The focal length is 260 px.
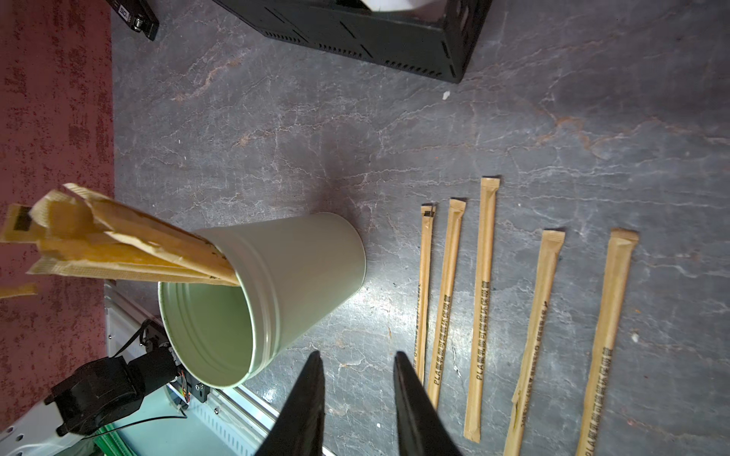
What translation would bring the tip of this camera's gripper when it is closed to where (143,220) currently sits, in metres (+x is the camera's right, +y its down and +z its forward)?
(-0.106, -0.052, 0.029)

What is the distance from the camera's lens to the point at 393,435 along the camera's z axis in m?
0.298

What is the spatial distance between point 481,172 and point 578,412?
0.674ft

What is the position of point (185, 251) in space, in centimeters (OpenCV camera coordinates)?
(-9.2, 1.4, 13.5)

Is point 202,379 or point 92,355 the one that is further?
point 92,355

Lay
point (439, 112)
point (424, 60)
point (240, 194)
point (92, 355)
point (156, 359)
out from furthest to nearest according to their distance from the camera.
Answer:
point (92, 355) > point (156, 359) > point (240, 194) > point (439, 112) > point (424, 60)

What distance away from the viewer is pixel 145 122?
47.1 cm

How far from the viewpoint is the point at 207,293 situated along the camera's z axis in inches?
8.94

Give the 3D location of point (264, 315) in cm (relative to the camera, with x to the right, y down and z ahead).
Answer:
(-5.9, 5.4, 15.9)

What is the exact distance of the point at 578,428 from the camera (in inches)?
8.53

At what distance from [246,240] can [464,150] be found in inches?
7.75

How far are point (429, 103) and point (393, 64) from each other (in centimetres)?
4.9

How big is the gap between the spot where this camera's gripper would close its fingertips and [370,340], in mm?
218

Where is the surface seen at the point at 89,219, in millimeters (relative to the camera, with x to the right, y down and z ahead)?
(-118, -1, 112)

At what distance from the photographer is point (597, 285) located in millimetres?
201

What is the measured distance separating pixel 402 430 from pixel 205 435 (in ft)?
1.927

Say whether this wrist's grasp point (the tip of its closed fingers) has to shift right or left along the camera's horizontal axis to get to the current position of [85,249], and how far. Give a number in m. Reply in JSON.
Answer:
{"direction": "left", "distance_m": 0.117}

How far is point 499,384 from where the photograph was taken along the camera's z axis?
0.790 ft

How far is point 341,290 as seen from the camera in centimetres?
24.9

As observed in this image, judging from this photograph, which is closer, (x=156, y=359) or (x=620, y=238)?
(x=620, y=238)

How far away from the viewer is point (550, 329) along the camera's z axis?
218 mm

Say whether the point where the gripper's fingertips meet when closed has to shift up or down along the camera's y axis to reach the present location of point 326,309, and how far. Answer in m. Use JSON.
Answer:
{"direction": "down", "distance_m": 0.020}

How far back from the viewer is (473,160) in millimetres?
232

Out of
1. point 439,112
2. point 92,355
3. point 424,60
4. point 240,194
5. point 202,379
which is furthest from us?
point 92,355

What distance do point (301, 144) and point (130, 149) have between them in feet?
1.408

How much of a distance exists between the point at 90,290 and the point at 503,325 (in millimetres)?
858

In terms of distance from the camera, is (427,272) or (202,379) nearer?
(202,379)
